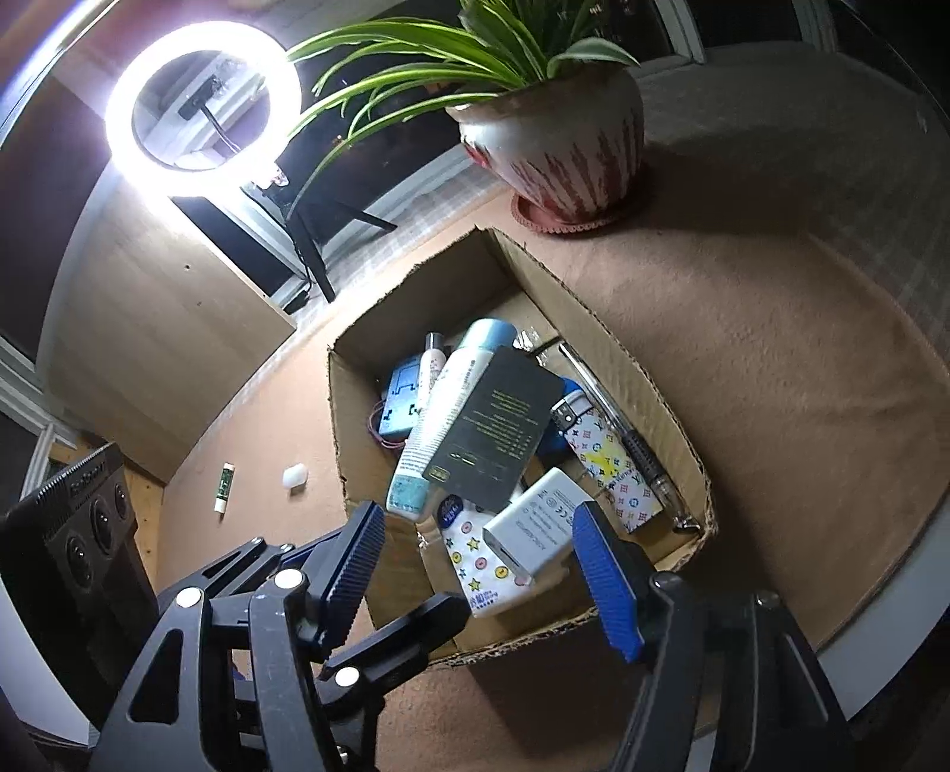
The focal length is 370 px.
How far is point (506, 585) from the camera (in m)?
0.168
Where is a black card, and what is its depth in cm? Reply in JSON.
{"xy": [480, 462], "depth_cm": 20.1}
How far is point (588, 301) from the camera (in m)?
0.263
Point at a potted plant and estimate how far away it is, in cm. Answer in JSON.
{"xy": [545, 103], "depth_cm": 17.9}
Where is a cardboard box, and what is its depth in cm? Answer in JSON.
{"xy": [483, 274], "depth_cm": 29.1}
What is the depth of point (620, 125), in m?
0.193
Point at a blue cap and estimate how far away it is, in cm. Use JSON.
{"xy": [486, 333], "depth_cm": 24.4}
